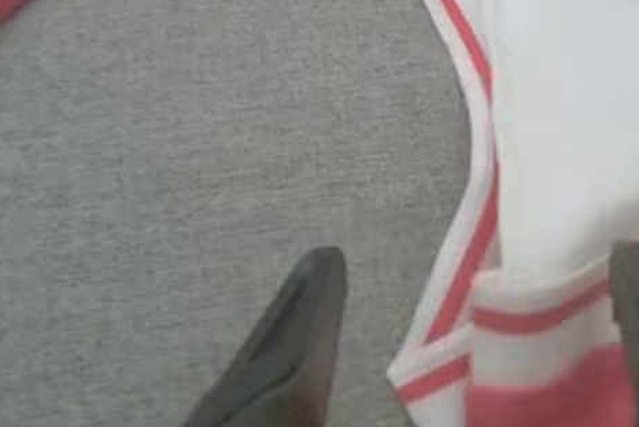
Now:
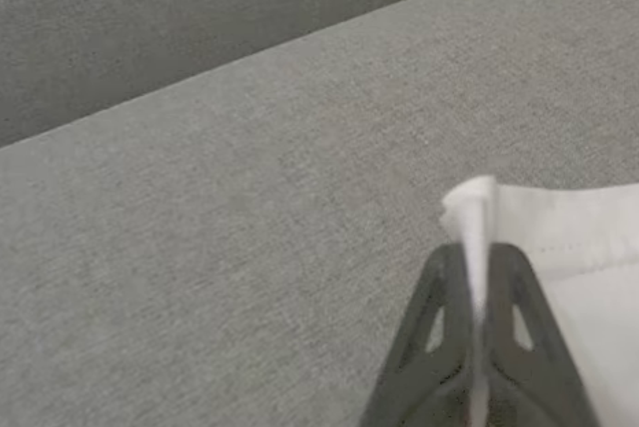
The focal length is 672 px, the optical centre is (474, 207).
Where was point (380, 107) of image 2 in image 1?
out of view
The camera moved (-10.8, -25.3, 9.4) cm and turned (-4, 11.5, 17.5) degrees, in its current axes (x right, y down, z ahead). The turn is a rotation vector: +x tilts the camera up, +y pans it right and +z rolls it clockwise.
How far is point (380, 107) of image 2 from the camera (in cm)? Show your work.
Match in image 1: out of view, so can't triangulate
Estimated depth ~ 20.9 cm
